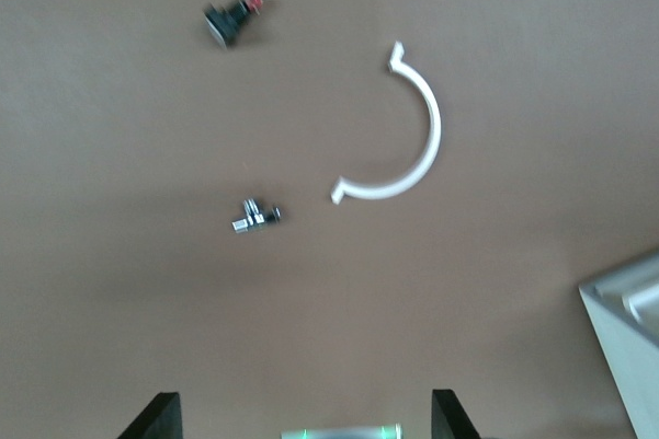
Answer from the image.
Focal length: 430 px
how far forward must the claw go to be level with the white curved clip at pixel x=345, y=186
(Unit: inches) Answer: 14.6 inches.
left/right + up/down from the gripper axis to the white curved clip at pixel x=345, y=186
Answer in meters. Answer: Right 0.022 meters, then up 0.096 meters.
